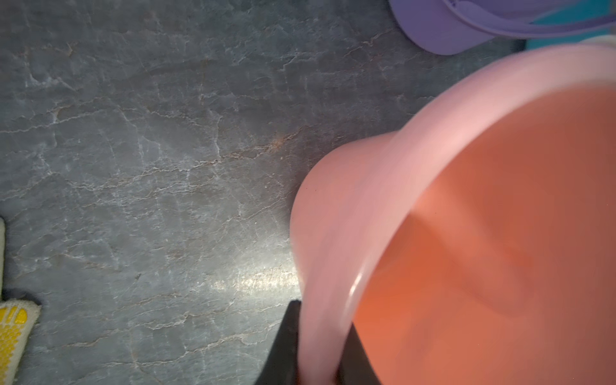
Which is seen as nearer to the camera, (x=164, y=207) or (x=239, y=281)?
(x=164, y=207)

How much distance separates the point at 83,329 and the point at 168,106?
8.89 inches

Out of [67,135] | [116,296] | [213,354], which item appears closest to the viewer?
[67,135]

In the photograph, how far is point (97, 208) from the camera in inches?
8.18

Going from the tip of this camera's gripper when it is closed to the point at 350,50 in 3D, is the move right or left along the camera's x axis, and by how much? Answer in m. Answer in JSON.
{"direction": "right", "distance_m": 0.045}

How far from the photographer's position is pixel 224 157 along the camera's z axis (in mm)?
228

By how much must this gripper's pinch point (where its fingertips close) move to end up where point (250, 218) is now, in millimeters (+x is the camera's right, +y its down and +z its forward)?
(-67, -21, 145)

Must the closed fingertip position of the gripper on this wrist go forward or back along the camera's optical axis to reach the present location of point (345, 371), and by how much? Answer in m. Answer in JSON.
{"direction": "back", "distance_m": 0.035}

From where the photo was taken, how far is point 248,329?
25.4cm

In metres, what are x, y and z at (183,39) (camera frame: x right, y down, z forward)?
(-0.122, -0.135, 0.208)

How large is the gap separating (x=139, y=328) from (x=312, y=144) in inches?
10.27

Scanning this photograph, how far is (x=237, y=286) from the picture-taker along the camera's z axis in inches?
9.67

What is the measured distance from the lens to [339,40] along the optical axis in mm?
240

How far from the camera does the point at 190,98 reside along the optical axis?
215 millimetres

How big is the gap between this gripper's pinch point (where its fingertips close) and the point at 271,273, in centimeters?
16.9

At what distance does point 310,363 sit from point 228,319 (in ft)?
0.744

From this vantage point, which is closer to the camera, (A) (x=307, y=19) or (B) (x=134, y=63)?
(B) (x=134, y=63)

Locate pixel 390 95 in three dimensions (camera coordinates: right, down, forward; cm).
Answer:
(9.6, -10.7, 26.0)

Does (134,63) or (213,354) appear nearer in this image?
(134,63)

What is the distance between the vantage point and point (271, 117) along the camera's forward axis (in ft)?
0.766

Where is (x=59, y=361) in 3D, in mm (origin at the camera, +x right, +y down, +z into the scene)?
(-251, 160, 216)

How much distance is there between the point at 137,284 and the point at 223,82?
213mm

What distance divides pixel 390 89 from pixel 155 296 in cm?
34.0

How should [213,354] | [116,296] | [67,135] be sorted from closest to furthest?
[67,135] < [116,296] < [213,354]

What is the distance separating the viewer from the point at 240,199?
23.6 cm

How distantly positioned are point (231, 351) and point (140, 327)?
10.0cm

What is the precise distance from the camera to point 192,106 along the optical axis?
0.708ft
